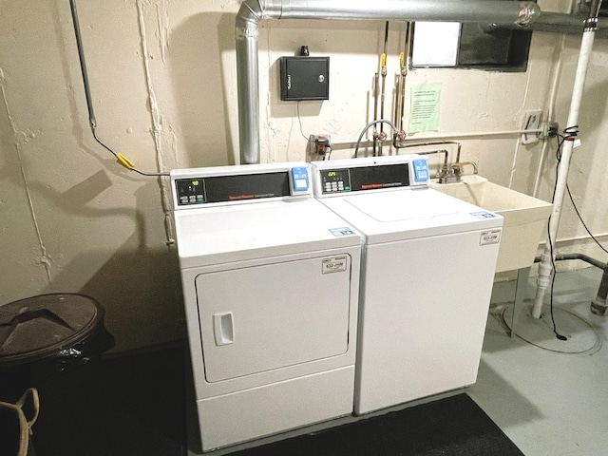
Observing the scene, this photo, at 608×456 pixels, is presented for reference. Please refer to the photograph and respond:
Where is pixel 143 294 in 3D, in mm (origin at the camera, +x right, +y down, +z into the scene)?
(-874, 360, 2273)

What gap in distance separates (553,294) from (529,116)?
4.03 ft

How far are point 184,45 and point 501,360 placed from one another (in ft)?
7.42

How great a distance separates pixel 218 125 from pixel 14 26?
35.6 inches

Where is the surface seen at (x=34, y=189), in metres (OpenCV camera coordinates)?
(-1.25, -0.18, 1.94)

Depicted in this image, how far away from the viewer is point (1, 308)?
5.39 ft

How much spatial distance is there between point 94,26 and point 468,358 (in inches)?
88.5

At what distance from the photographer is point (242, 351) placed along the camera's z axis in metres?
1.56

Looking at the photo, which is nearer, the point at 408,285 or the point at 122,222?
the point at 408,285

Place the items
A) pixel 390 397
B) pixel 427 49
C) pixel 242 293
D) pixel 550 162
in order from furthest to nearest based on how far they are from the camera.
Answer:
pixel 550 162 → pixel 427 49 → pixel 390 397 → pixel 242 293

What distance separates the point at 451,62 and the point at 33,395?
2.55m

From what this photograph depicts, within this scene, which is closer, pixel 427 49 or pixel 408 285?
pixel 408 285

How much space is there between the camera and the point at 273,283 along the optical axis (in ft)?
4.93

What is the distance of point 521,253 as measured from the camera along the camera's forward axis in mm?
2205

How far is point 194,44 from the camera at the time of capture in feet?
6.38

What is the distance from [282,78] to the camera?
6.81 ft

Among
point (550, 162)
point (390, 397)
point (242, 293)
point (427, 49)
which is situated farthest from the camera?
point (550, 162)

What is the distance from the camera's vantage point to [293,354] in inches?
64.2

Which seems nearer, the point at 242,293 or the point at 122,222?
the point at 242,293

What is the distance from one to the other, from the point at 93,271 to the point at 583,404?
247cm

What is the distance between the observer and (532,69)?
2.55 meters

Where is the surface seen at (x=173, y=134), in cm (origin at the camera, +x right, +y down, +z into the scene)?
(-64, -46, 205)

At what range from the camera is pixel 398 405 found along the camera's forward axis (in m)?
1.94
